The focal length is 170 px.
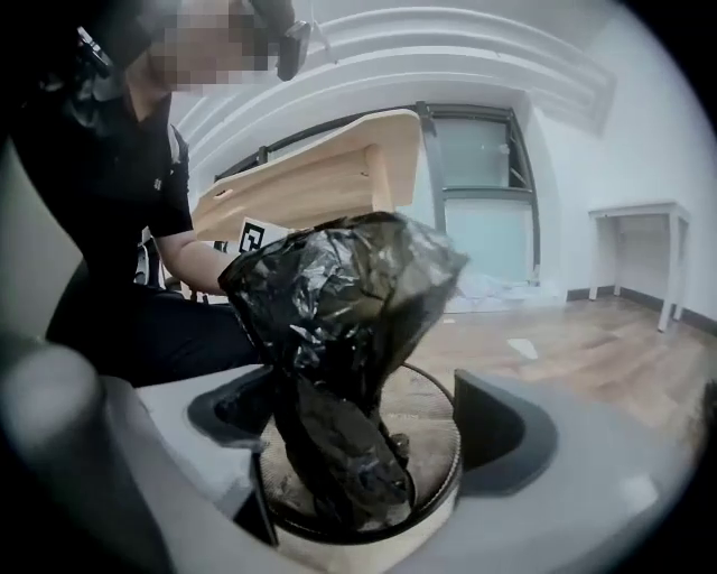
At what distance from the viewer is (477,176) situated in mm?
1240

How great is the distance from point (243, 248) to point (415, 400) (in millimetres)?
584

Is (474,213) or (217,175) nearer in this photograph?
(474,213)

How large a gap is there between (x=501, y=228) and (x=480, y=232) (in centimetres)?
22.5

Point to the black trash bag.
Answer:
[335,292]

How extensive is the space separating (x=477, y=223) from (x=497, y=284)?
22.16 inches

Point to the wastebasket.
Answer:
(441,493)

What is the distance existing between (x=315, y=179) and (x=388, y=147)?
234 mm

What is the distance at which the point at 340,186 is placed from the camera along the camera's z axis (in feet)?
2.051

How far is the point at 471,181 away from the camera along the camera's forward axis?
126.5 cm

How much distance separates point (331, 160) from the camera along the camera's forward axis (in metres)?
0.425

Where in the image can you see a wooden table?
[324, 167]

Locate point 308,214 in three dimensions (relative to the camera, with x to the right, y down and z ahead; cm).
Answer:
(-32.2, -45.6, 99.8)

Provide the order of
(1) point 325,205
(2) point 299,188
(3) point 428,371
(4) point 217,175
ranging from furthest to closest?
(4) point 217,175 → (1) point 325,205 → (3) point 428,371 → (2) point 299,188

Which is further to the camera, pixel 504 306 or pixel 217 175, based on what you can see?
pixel 217 175

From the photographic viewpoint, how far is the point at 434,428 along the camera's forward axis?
0.337 m

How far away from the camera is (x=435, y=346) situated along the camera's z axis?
2.379 ft

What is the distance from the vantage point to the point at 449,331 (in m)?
0.848

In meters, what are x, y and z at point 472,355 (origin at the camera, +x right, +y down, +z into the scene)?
(0.478, 0.295, 0.607)

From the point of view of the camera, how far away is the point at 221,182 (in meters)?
0.420
